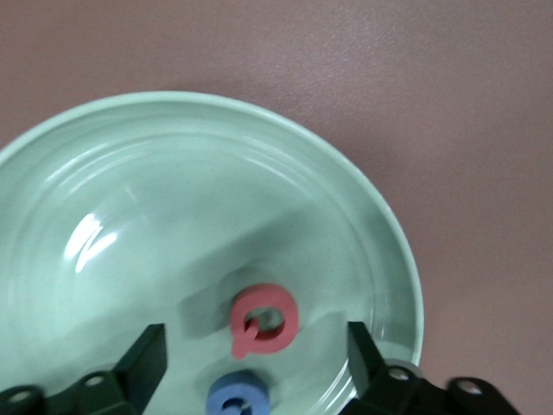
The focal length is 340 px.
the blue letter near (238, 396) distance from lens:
16 centimeters
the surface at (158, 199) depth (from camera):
15 centimeters
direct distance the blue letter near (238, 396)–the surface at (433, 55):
18 centimeters
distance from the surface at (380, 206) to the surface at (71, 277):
14 centimeters
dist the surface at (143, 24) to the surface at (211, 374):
16 centimeters
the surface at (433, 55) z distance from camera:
14 centimeters
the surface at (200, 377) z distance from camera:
17 centimeters
